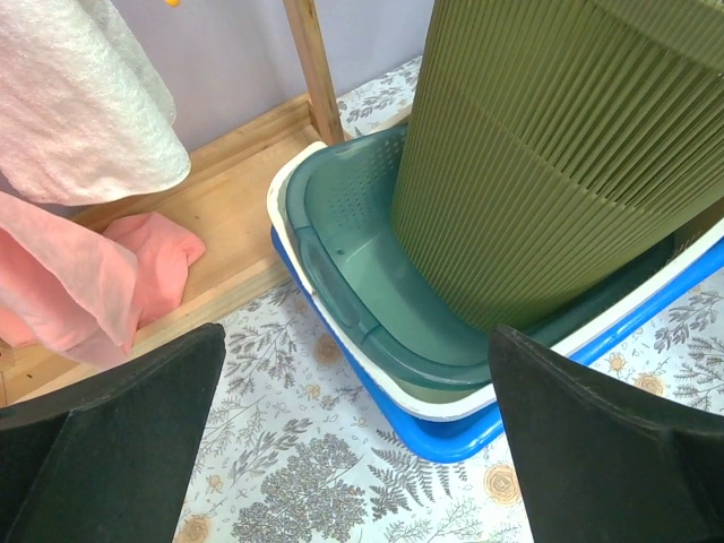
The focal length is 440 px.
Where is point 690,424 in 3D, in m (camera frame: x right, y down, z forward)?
(0.051, 0.023, 0.068)

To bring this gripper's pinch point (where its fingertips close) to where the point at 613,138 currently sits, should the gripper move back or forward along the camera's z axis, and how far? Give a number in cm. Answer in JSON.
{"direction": "forward", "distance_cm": 7.1}

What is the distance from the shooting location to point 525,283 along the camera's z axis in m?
0.333

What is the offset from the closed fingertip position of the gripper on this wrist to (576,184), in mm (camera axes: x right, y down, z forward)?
(124, -71, 99)

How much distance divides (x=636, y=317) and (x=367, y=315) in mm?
235

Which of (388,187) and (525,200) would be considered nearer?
(525,200)

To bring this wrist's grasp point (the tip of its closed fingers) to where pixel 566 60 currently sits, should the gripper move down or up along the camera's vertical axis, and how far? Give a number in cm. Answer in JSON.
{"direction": "up", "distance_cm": 12.5}

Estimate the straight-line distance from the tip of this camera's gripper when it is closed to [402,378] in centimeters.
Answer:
16.8

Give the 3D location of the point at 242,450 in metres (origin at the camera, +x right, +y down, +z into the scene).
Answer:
(-0.138, 0.196, 0.497)

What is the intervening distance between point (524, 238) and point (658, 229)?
79 mm

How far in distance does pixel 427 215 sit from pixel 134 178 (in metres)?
0.245

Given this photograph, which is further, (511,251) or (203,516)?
(203,516)

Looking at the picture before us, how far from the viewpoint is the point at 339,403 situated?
0.505 meters

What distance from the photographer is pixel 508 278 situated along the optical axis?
0.338 metres

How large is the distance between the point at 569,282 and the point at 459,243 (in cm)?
8.8

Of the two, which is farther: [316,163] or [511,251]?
[316,163]

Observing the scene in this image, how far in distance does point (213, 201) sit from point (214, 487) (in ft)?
1.266

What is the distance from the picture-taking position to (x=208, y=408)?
13.7 cm

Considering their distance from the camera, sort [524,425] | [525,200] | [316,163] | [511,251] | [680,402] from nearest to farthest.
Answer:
[524,425], [525,200], [511,251], [316,163], [680,402]

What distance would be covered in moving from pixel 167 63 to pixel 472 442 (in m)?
0.548

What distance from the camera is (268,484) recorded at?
47.8 centimetres

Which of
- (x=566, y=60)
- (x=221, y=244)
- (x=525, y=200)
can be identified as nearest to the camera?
(x=566, y=60)

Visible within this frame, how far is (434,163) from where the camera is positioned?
1.130 ft

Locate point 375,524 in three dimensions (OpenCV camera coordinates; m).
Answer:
(0.011, 0.253, 0.448)

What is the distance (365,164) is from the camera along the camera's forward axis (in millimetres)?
455

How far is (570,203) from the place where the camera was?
258mm

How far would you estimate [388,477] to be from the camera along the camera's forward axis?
465 millimetres
